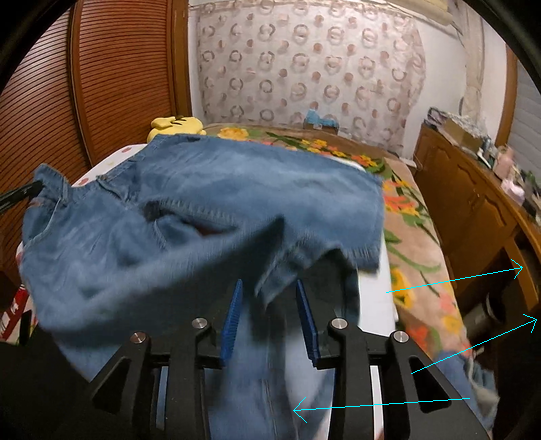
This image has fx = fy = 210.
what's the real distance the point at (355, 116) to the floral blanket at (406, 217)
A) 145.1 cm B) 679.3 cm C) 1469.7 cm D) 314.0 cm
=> A
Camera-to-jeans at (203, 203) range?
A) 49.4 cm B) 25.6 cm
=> B
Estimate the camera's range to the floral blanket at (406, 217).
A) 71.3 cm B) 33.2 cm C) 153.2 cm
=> A
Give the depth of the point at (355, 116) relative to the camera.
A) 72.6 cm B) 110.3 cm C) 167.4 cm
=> C
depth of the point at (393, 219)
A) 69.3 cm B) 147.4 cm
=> A
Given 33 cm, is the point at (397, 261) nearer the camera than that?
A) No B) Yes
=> A
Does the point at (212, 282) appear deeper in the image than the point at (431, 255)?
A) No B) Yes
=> A
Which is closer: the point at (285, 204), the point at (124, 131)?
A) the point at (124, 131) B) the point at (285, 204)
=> B
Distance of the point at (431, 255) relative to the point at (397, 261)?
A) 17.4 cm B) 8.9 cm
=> A
